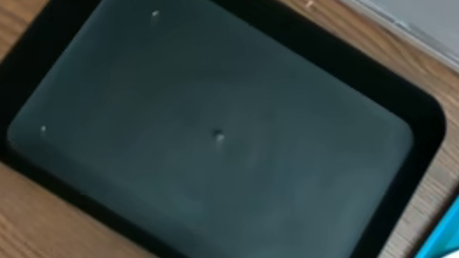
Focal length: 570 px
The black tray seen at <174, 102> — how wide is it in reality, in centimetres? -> 19.1 centimetres
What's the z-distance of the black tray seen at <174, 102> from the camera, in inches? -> 15.7 inches
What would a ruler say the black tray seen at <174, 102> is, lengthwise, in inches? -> 10.9 inches
